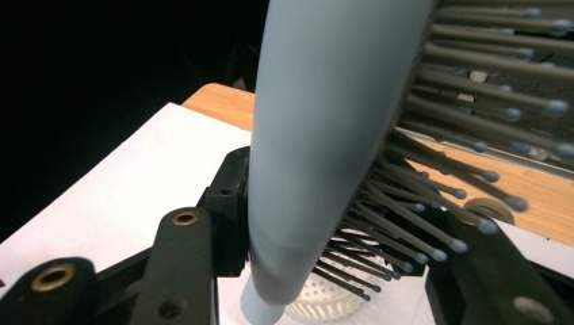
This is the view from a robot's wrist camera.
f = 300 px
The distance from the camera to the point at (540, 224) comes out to 306 millimetres.
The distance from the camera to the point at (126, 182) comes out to 454 millimetres.
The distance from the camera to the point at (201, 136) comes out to 488 millimetres.
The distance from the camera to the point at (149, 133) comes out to 523 millimetres.
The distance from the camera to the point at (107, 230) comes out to 399 millimetres.
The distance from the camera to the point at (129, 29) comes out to 1004 millimetres.
